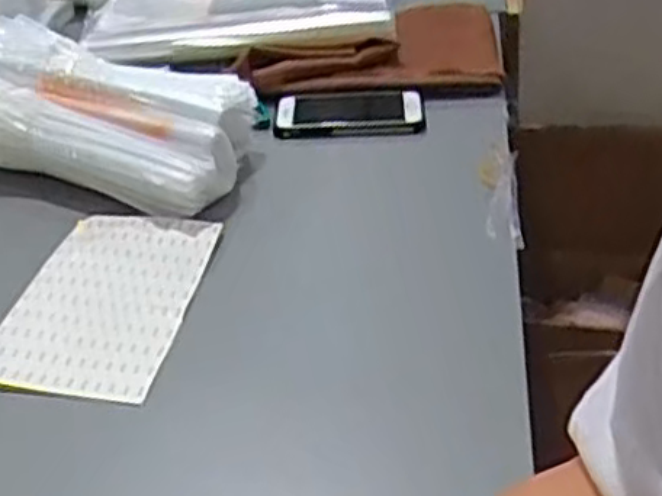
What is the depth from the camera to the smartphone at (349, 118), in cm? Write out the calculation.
Opposite edges: (274, 118), (425, 111)
True size across the line of sight ≈ 14.6 cm
Apparent size = sqrt((425 - 274)^2 + (118 - 111)^2) = 151 px
Focal length ≈ 940 px
Depth = focal length * true size / apparent size = 940 * 14.6 / 151 = 90.9 cm
